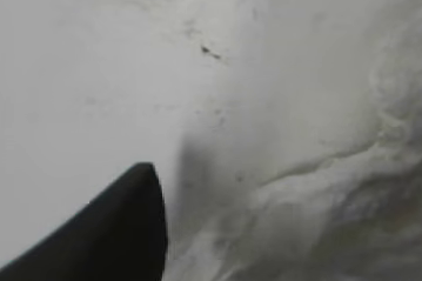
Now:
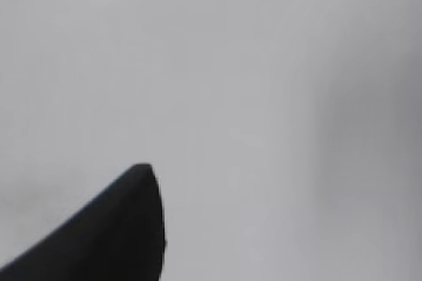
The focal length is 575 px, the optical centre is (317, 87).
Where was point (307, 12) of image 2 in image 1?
out of view
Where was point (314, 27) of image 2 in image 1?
out of view
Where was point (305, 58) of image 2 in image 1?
out of view
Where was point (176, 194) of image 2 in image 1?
out of view
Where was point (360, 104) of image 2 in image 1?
out of view
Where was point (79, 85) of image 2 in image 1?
out of view
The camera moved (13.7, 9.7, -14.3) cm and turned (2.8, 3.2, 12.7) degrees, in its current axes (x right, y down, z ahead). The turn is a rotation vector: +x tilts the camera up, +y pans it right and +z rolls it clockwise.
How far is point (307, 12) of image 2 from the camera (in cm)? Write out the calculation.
In image 1: out of view, so can't triangulate
Depth ≈ 30.4 cm
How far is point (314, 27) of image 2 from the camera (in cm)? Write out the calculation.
In image 1: out of view, so can't triangulate
Depth ≈ 30.6 cm
